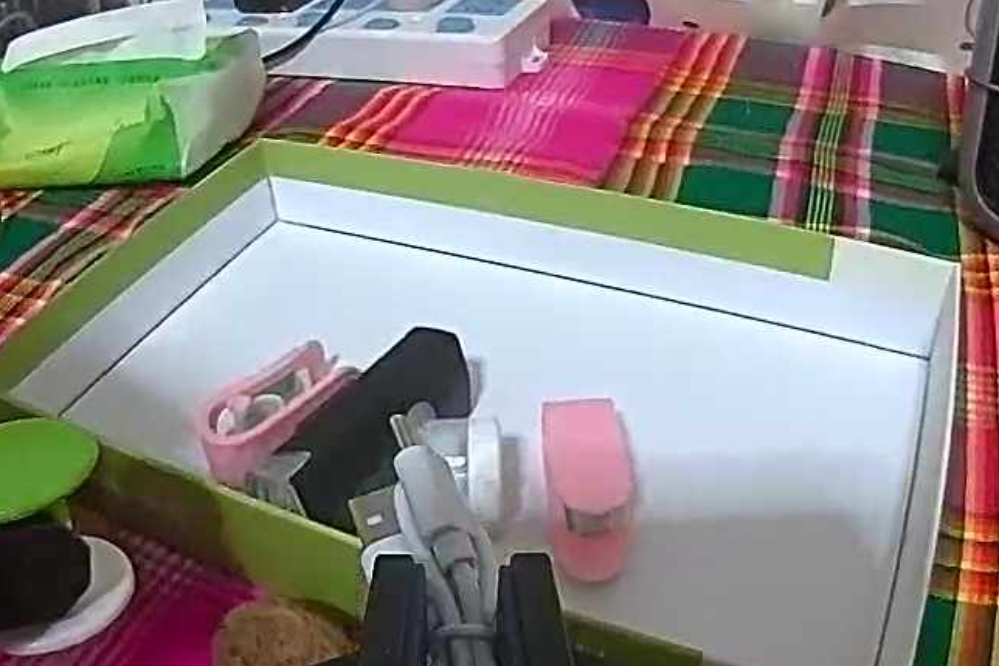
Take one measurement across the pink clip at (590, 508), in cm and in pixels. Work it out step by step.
Real size ~ 4.4 cm
Edges: (582, 400), (596, 581)
Apparent size = sqrt((596 - 582)**2 + (581 - 400)**2) = 182 px
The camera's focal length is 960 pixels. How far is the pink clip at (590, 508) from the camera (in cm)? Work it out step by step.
Depth = focal length * real size / apparent size = 960 * 4.4 / 182 = 23.2 cm
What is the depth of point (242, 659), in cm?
18.0
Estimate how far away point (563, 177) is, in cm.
37.4
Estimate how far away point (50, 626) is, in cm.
14.8
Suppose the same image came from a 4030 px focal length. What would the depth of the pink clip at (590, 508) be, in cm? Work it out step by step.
Depth = focal length * real size / apparent size = 4030 * 4.4 / 182 = 97.4 cm
